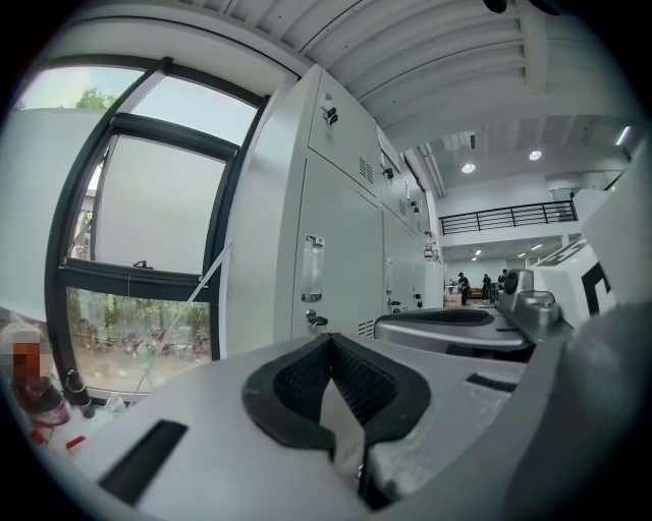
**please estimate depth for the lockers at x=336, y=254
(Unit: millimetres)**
about 291 mm

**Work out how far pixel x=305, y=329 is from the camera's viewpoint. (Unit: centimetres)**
about 22.8 cm

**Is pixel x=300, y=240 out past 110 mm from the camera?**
yes

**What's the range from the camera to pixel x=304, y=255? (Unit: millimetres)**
about 239 mm

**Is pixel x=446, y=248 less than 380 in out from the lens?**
yes

